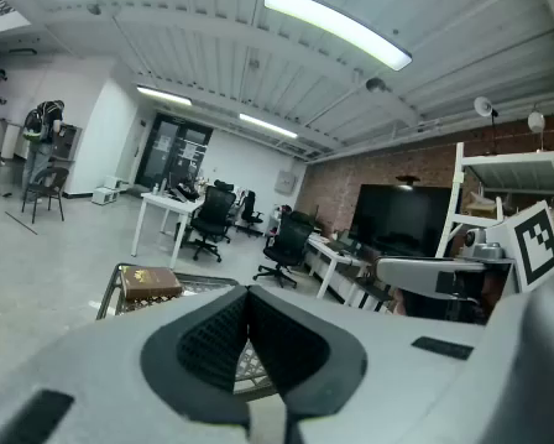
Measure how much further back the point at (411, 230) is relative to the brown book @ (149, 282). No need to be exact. 1.0 m
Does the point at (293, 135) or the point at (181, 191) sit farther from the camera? The point at (293, 135)
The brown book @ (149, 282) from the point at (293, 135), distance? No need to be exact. 3.5 m
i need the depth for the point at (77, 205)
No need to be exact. 2.0 m
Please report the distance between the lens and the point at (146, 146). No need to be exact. 4.2 m
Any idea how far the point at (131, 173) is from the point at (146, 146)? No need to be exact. 0.9 m
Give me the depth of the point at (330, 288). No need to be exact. 3.0 m
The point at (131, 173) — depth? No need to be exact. 4.1 m
